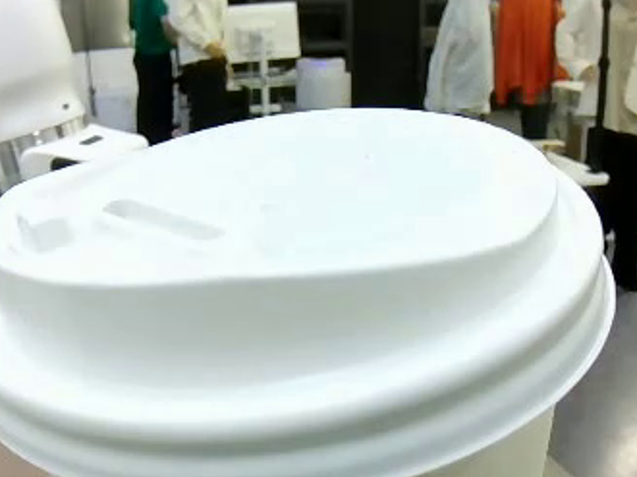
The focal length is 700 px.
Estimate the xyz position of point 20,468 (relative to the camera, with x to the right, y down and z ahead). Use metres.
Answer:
(-0.359, 0.272, 0.761)

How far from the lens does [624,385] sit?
2535mm

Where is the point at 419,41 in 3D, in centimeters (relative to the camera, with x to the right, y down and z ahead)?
(105.7, -205.9, 711.2)

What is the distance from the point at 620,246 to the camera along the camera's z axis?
10.638 feet

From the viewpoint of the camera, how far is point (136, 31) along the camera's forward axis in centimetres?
460.8

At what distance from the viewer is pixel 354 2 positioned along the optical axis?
674.9 cm

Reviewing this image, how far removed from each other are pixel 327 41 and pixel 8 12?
663.0 centimetres

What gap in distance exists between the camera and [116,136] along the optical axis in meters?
0.521

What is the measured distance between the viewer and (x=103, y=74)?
19.820ft

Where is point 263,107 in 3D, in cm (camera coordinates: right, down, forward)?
(-39.8, -96.4, 508.8)

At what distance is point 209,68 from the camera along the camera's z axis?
14.307 ft

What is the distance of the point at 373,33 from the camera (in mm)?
6912

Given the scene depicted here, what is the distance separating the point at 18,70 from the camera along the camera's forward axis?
1.520 ft
